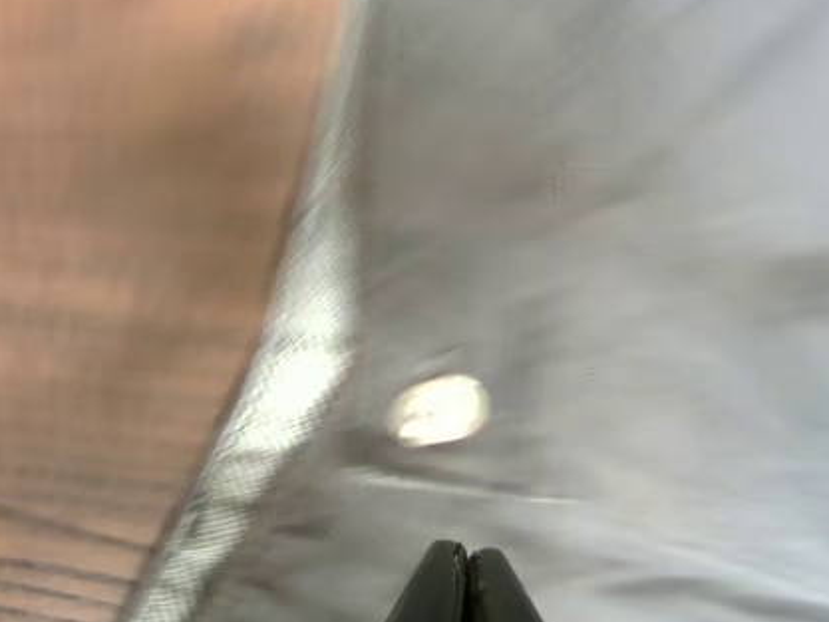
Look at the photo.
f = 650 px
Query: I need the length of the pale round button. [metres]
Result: 0.025 m
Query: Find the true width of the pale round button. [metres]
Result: 0.016 m
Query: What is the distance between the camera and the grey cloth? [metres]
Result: 0.173 m
